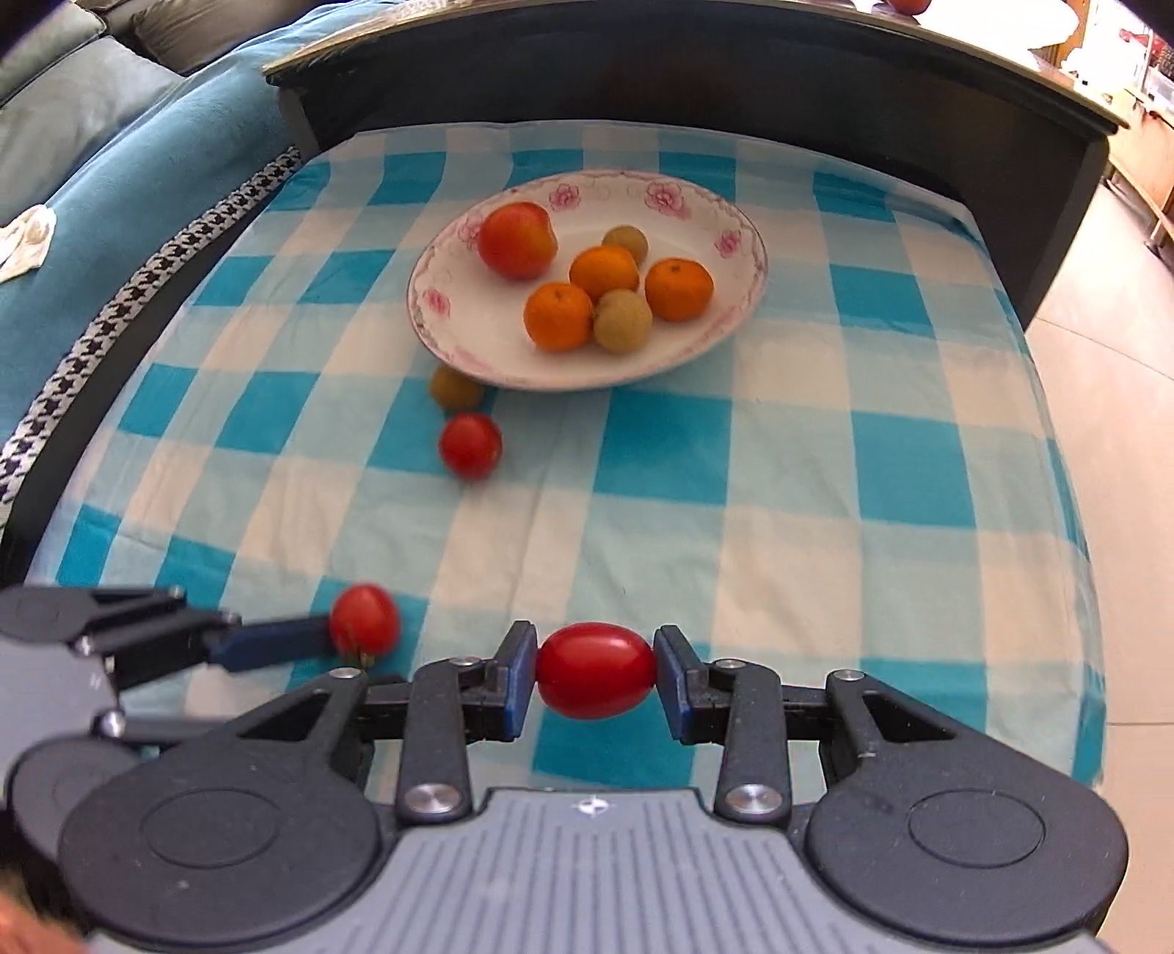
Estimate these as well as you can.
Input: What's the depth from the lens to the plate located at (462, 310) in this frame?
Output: 10.7 inches
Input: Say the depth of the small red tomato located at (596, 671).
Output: 4.9 inches
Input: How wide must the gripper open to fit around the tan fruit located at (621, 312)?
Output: 1.0 inches
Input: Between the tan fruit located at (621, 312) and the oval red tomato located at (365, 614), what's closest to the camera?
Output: the oval red tomato
